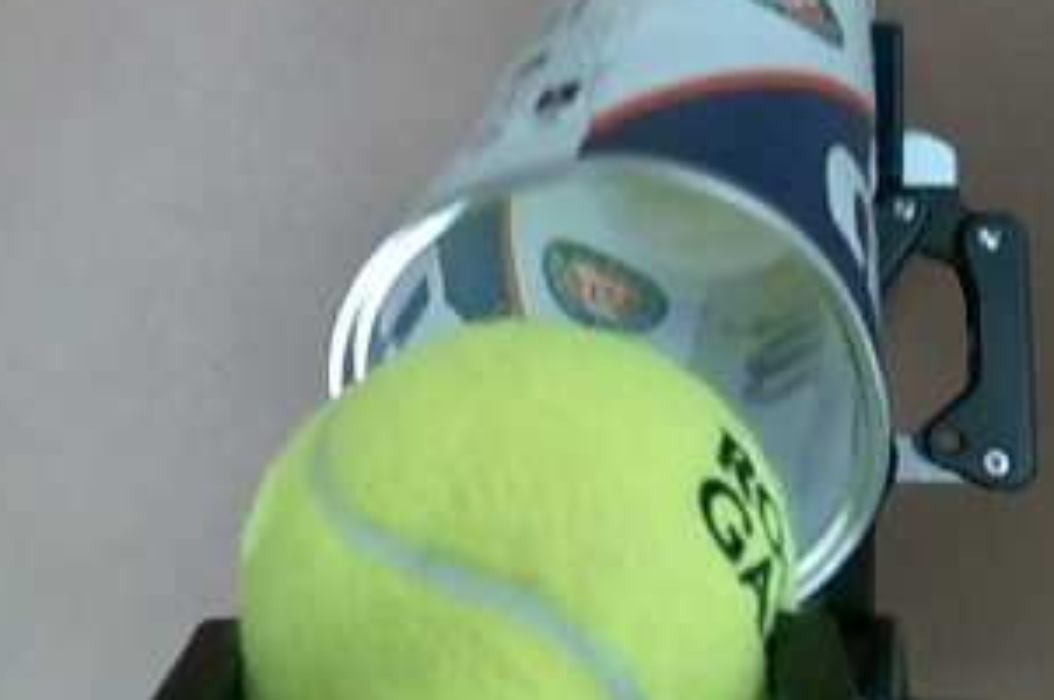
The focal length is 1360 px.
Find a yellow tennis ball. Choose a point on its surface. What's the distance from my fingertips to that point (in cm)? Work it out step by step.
Where the fingertips would meet: at (514, 673), depth ≈ 16.4 cm
Yellow tennis ball: at (512, 631), depth ≈ 12.4 cm
Ahead = object depth - fingertip depth = 12.4 - 16.4 = -4.0 cm
Right of the fingertips ≈ 0.3 cm
Down from the fingertips ≈ -1.8 cm
Total distance = √(ahead² + right² + down²) = √((-4.0)² + 0.3² + (-1.8)²) = 4.4 cm
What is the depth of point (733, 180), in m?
0.182
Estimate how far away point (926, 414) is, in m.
0.398
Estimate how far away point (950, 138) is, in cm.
37.8
